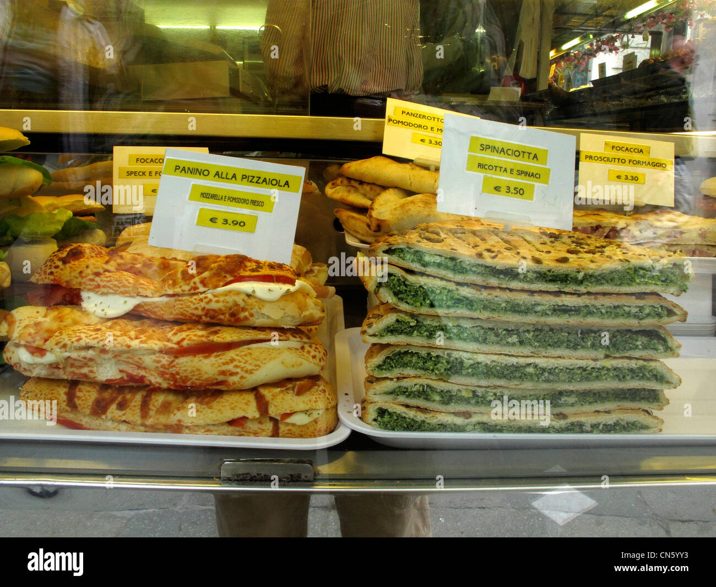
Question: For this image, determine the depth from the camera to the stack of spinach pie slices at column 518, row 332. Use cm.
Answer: 47 cm

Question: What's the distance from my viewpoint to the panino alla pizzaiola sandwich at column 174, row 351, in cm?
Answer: 46 cm

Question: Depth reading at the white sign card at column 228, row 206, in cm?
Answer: 49 cm

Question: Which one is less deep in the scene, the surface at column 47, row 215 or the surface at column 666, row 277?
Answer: the surface at column 666, row 277

